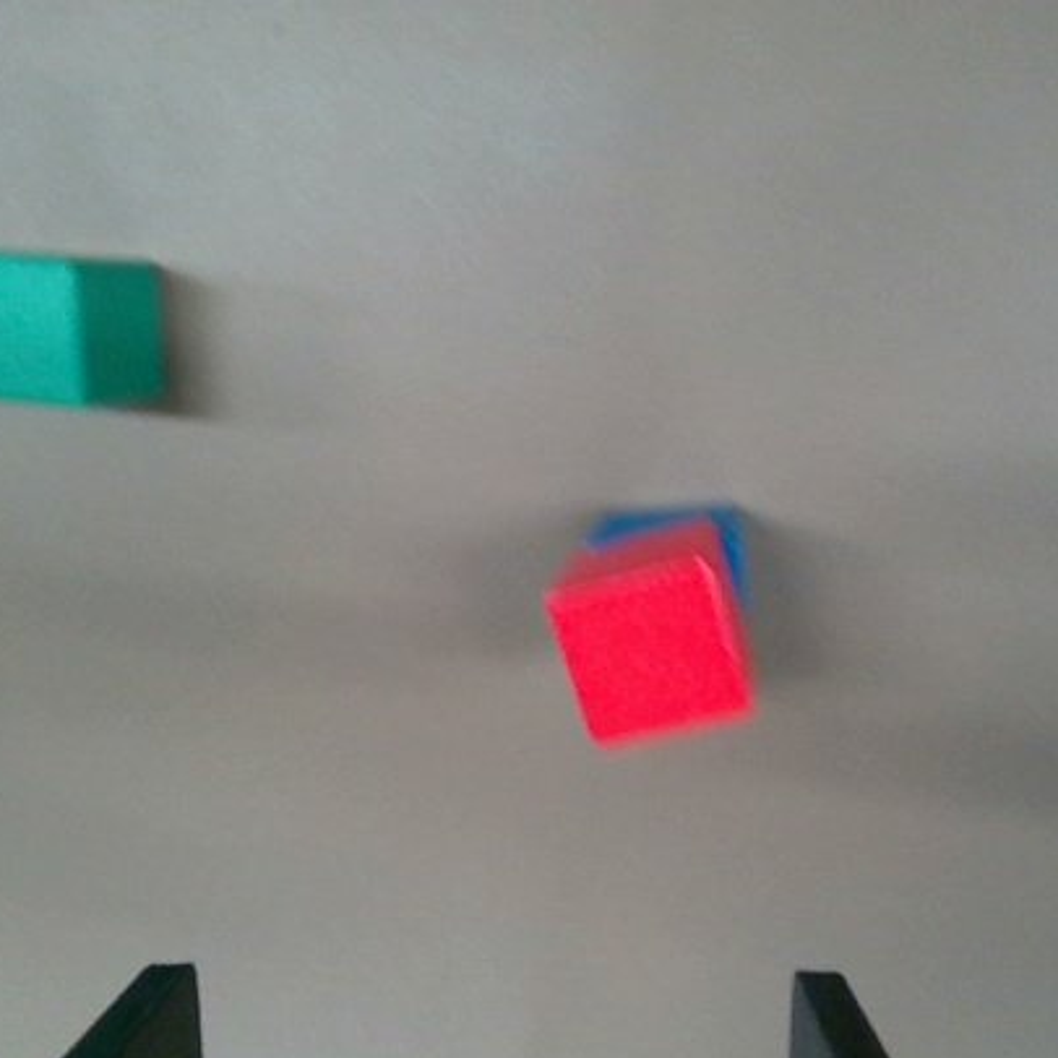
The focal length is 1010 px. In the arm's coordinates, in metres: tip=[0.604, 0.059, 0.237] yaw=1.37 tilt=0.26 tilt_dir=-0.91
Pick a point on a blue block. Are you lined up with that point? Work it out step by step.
Blue block: pixel (621, 522)
Where the gripper would land: (614, 680)
Error right in the picture ≈ -0.007 m
Error up in the picture ≈ 0.030 m
Picture right, in the arm's axes = (cos(yaw), sin(yaw)) = (cos(1.37), sin(1.37)) = (0.199, 0.980)
Picture up, in the arm's axes = (-sin(yaw), cos(yaw)) = (-0.980, 0.199)
Move = error right * picture right + error up * picture up = -0.007 * (0.199, 0.980) + 0.030 * (-0.980, 0.199) = (-0.031, -0.001) m
Target = tip + move = (0.604, 0.059) + (-0.031, -0.001) = (0.573, 0.058) m
Length of the move = sqrt((-0.031)^2 + (-0.001)^2) = 0.031 m
Lined up (within 0.02 m)? 0.031 >= 0.02, so no
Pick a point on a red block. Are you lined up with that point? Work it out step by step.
Red block: pixel (644, 611)
Where the gripper would land: (614, 680)
Error right in the picture ≈ 0.009 m
Error up in the picture ≈ 0.022 m
Picture right, in the arm's axes = (cos(yaw), sin(yaw)) = (cos(1.37), sin(1.37)) = (0.199, 0.980)
Picture up, in the arm's axes = (-sin(yaw), cos(yaw)) = (-0.980, 0.199)
Move = error right * picture right + error up * picture up = 0.009 * (0.199, 0.980) + 0.022 * (-0.980, 0.199) = (-0.020, 0.013) m
Target = tip + move = (0.604, 0.059) + (-0.020, 0.013) = (0.584, 0.072) m
Length of the move = sqrt((-0.020)^2 + 0.013^2) = 0.024 m
Lined up (within 0.02 m)? 0.024 >= 0.02, so no
